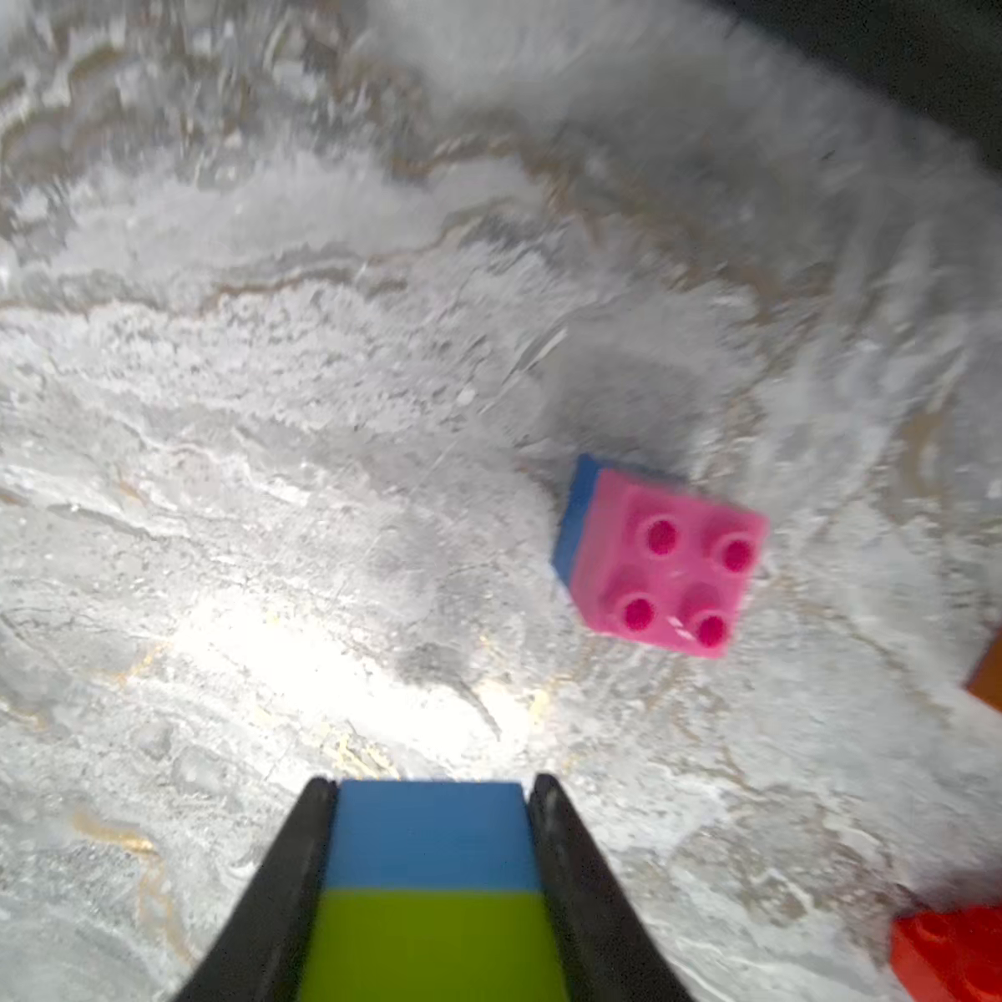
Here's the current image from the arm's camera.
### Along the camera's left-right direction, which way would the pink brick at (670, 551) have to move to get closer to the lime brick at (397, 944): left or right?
Left

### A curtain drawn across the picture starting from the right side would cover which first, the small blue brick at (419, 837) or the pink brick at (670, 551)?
The pink brick

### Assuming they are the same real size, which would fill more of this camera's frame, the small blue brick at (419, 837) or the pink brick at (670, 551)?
The small blue brick

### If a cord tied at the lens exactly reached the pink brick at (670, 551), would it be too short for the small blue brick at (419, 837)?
No

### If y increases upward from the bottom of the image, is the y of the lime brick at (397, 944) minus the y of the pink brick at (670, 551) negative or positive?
Negative

